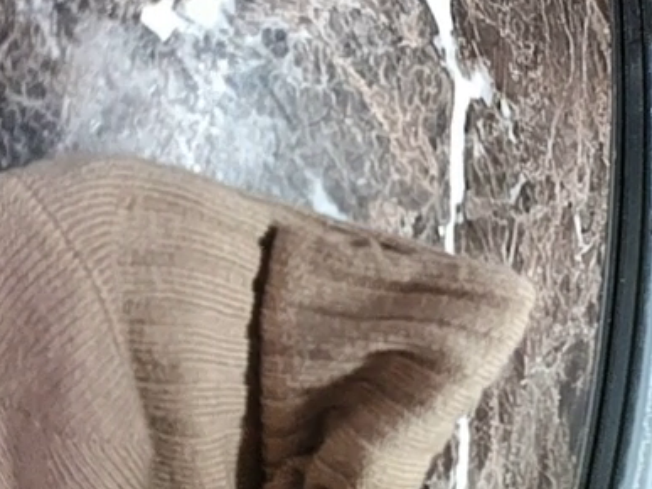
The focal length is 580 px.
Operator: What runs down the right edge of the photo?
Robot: a dark black border strip
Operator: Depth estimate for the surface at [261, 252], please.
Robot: 3.4 inches.
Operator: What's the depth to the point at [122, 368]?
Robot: 2.6 inches.
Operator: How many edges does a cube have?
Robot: 12
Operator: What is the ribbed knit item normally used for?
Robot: wearing as clothing
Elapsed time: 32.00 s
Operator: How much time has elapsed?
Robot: 32.00 s
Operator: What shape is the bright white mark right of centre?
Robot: a thin, jagged line
